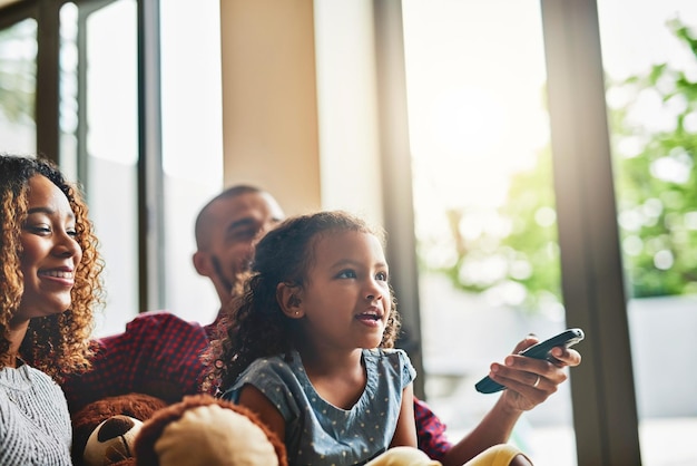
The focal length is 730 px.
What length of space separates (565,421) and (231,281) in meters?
0.63

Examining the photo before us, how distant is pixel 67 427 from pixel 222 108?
60cm

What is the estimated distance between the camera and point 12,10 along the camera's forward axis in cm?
138

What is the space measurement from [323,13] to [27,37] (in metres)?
0.62

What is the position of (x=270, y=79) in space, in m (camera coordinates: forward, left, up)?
(1.12, 0.12, 0.24)

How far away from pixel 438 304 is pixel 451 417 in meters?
0.29

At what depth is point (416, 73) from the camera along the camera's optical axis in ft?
3.41

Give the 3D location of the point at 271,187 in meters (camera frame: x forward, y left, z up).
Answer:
(1.21, 0.13, 0.08)

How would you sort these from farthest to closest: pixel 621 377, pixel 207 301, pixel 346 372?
pixel 207 301 > pixel 621 377 > pixel 346 372

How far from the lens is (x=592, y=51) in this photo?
3.42 ft

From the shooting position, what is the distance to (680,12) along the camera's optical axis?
107 cm

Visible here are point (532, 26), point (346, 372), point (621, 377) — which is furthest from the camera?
point (532, 26)

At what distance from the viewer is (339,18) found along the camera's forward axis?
1.05m

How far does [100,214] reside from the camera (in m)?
1.22

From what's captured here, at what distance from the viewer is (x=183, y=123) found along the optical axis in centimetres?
118

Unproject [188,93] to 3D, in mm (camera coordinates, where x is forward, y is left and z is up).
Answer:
(1196, 262, 229)

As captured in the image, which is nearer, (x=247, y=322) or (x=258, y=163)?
(x=247, y=322)

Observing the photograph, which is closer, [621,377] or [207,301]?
[621,377]

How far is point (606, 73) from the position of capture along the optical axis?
106 cm

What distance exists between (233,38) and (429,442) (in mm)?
665

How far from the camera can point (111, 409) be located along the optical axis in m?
0.78

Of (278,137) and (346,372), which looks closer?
(346,372)

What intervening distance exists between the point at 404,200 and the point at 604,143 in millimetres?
316
